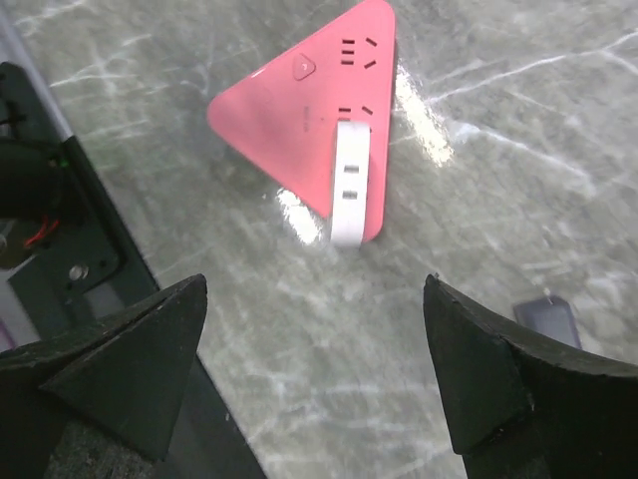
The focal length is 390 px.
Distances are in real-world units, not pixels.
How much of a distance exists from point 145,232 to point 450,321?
0.28 metres

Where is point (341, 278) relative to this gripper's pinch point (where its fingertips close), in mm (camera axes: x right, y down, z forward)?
(16, 12, 140)

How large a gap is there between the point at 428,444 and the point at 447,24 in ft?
0.97

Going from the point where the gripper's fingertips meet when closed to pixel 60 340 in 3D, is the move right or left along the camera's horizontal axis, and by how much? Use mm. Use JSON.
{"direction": "left", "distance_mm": 54}

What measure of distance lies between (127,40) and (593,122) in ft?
1.14

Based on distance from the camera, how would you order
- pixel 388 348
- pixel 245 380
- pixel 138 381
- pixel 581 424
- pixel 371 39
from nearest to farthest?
pixel 581 424, pixel 138 381, pixel 371 39, pixel 388 348, pixel 245 380

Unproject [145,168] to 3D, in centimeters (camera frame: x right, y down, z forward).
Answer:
(-14.7, -5.6, 31.7)

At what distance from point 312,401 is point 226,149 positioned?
0.672 feet

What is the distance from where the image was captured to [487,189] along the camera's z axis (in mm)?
264

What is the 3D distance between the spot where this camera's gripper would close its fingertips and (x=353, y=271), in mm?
141

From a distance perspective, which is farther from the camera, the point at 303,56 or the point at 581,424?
the point at 303,56

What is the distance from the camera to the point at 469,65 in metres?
0.26

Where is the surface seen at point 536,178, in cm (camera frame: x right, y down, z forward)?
(13.9, -3.9, 25.7)

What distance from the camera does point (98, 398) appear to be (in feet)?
0.27

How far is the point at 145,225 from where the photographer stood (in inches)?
12.62

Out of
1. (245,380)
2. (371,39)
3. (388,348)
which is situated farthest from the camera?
(245,380)

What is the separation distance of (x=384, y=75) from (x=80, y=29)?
26.0 centimetres

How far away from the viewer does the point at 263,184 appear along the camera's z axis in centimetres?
29.6

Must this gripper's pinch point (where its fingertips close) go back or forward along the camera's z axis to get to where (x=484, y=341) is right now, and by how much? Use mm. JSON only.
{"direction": "back", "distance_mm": 60}

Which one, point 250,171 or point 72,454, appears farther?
point 250,171

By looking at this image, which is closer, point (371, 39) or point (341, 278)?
point (371, 39)

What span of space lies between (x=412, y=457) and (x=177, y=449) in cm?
19.2

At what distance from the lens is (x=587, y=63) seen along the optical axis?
0.807ft

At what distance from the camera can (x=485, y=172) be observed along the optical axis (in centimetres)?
26.3

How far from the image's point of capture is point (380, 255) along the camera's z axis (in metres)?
0.28

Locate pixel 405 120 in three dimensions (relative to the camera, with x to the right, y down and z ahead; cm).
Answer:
(5.5, -8.1, 27.2)

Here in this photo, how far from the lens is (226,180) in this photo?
30.3cm
